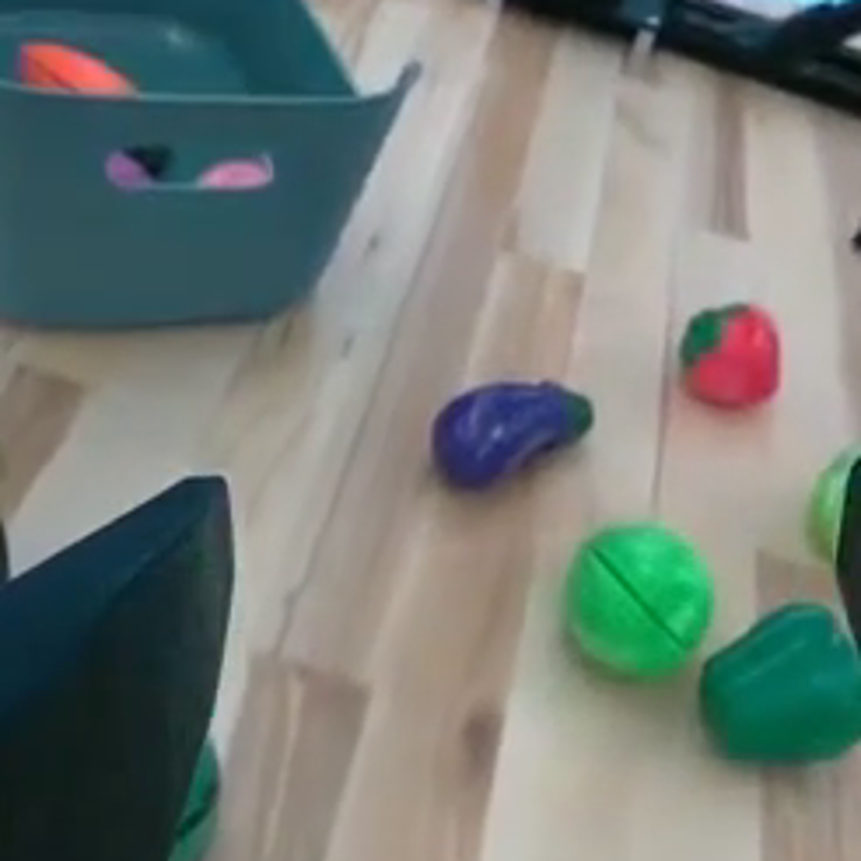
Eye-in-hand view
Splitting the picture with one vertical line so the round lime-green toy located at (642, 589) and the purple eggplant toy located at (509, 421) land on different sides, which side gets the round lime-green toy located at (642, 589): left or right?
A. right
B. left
A.

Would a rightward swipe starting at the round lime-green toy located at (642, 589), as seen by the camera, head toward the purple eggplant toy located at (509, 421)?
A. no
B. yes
A.

